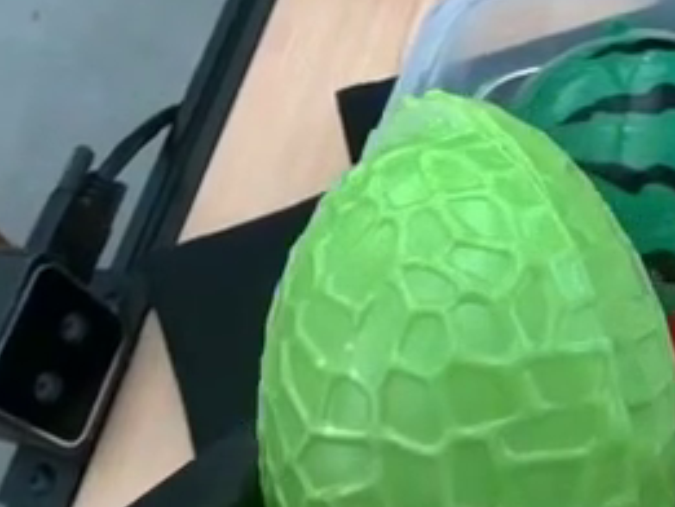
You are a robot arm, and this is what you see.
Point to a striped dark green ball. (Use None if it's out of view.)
x=658, y=120
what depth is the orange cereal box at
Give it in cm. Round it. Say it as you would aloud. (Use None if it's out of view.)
None
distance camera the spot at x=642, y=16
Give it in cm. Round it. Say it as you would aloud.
seventeen centimetres
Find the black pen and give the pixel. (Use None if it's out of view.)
None
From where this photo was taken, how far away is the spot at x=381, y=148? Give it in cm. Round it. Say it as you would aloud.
nine centimetres
